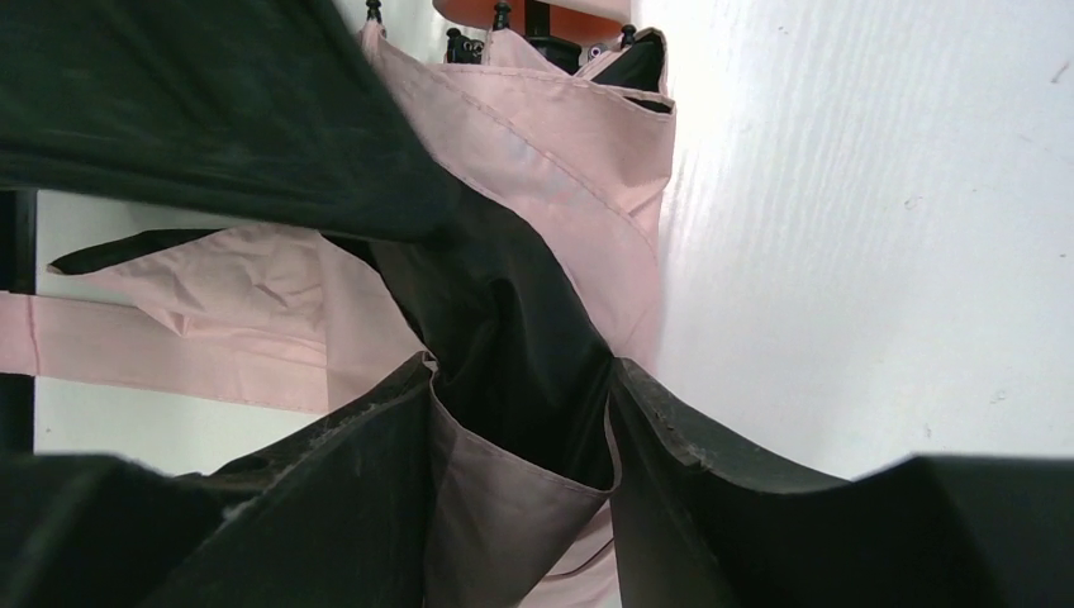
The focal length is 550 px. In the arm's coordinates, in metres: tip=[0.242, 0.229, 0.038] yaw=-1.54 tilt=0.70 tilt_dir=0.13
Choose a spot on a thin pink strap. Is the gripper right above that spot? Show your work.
Thin pink strap: at (76, 341)
Where the gripper would land: (523, 368)
Error right in the image ~ -0.163 m
Error up in the image ~ -0.005 m, after correcting for the viewing angle (in raw pixels, the point is above the landing spot)
Image right, in the arm's axes = (cos(yaw), sin(yaw)) = (cos(-1.54), sin(-1.54)) = (0.031, -1.000)
Image up, in the arm's axes = (-sin(yaw), cos(yaw)) = (1.000, 0.031)
Move = error right * image right + error up * image up = -0.163 * (0.031, -1.000) + (-0.005) * (1.000, 0.031) = (-0.010, 0.163) m
Target = tip + move = (0.242, 0.229) + (-0.010, 0.163) = (0.232, 0.392) m
Length of the move = sqrt((-0.010)**2 + 0.163**2) = 0.163 m
Lined up (within 0.02 m)? 0.163 >= 0.02, so no
